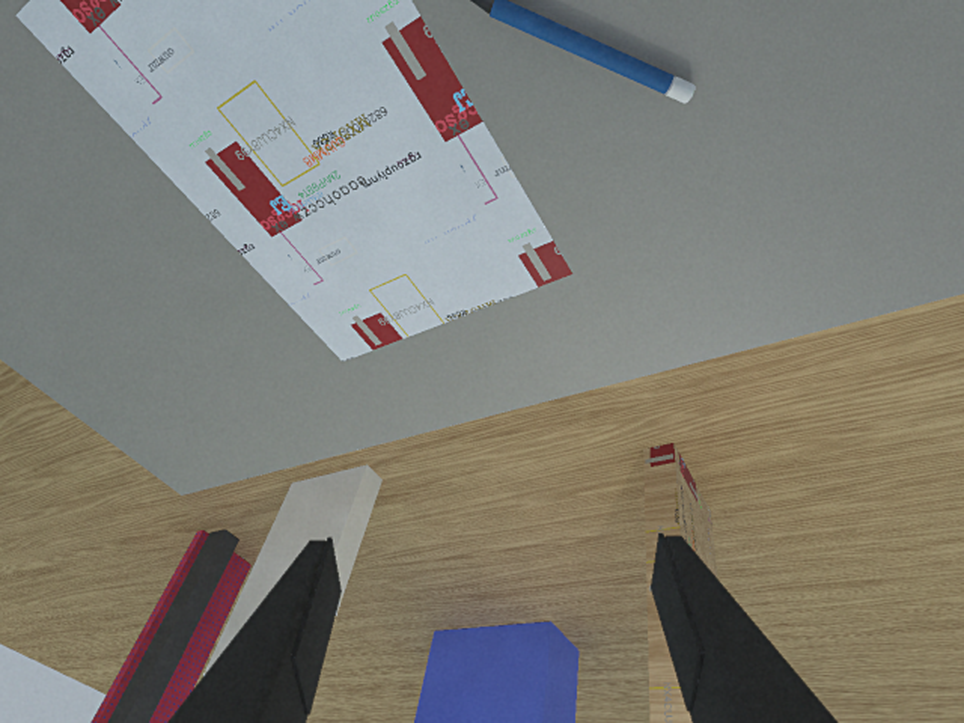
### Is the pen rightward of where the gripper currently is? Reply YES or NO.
YES.

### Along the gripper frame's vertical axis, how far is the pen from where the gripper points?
Up by 88mm.

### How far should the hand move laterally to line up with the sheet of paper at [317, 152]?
Left by 107mm.

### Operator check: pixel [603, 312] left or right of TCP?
Right.

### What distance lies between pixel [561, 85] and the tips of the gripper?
286mm.

